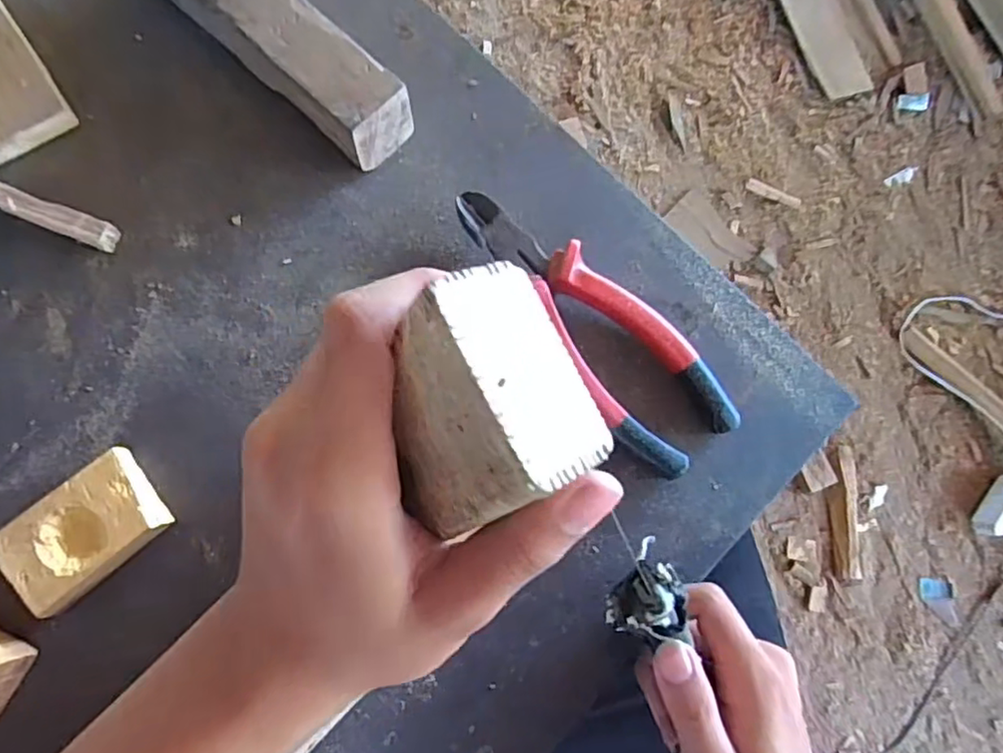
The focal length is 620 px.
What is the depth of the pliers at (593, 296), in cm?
33.4
